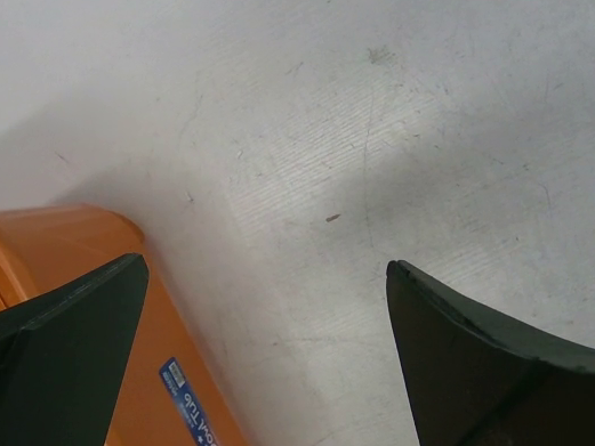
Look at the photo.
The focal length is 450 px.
- measured depth of the orange tub located at <65, 240>: 29.4 centimetres.
- the point at <189, 316> z distance from camera: 40.7 centimetres.
- camera-to-point at <508, 181> distance: 33.6 centimetres.
